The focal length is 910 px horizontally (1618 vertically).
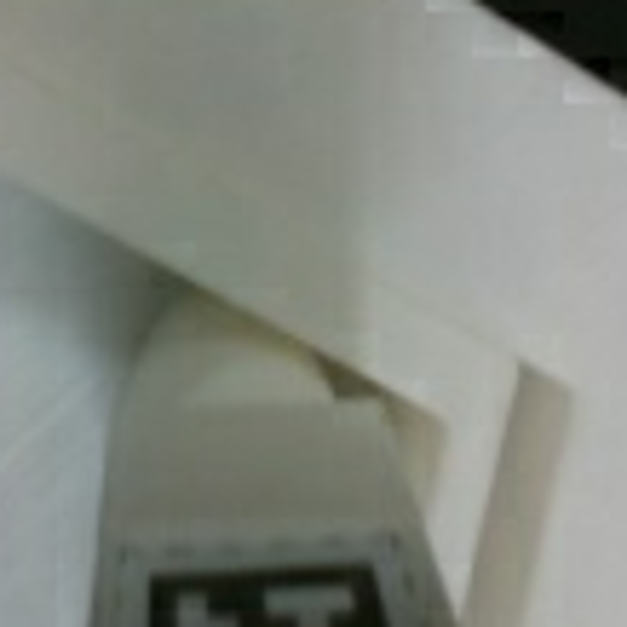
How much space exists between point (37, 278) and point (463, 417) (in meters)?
0.058

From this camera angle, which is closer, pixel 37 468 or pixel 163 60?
pixel 163 60

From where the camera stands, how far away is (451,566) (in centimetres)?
11.3

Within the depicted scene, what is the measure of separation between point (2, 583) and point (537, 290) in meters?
0.077

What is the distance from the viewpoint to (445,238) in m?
0.108

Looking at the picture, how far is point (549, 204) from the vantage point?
0.110 metres

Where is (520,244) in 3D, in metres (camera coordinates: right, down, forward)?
(0.024, -0.005, 0.110)

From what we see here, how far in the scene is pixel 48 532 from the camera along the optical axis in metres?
0.128

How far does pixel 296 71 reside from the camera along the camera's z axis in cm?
10.1

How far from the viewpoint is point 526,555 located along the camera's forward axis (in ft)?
0.380

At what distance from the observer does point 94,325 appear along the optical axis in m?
0.126

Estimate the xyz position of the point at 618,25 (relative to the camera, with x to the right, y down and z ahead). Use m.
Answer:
(0.044, -0.024, 0.138)

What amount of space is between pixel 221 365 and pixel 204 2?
2.3 cm

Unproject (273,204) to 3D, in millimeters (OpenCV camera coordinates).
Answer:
(-5, -7, 103)

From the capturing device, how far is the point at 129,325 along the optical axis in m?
0.127

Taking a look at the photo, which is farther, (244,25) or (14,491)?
(14,491)

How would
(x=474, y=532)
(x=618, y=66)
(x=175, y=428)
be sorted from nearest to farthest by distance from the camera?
(x=175, y=428), (x=474, y=532), (x=618, y=66)

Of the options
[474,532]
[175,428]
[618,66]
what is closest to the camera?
[175,428]

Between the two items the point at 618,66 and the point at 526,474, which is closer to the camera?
the point at 526,474

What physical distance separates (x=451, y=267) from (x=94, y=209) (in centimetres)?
4.1

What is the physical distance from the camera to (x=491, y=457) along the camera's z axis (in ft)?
0.369
